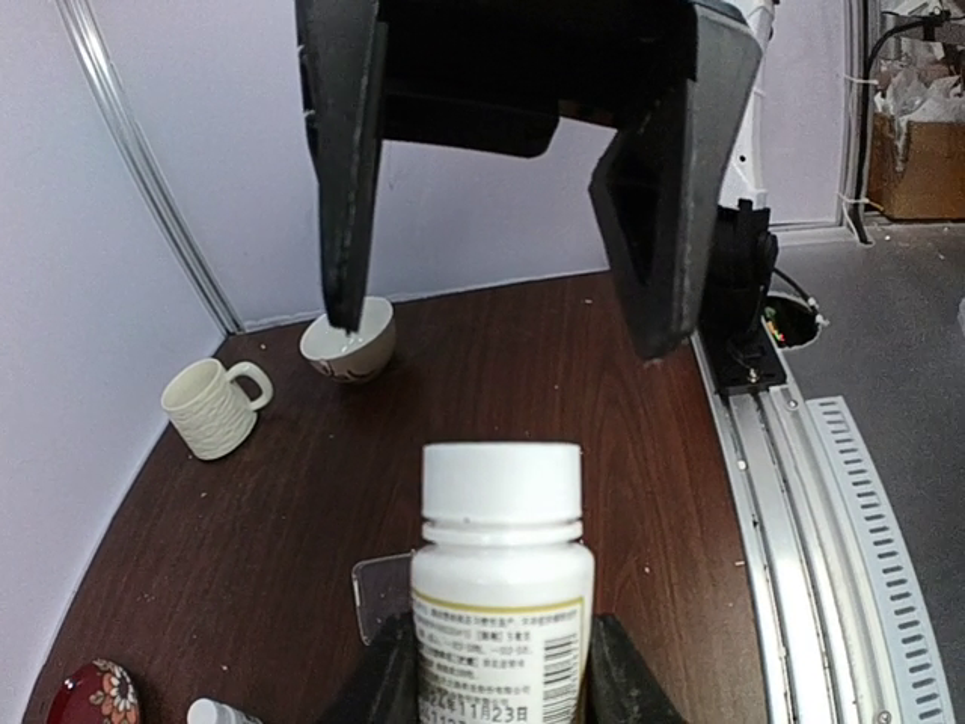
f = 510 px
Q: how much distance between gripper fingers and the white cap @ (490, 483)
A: 1.6 inches.
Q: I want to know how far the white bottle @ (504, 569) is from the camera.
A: 2.9 inches.
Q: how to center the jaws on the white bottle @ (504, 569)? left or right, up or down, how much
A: 0.0 inches right, 1.2 inches up.
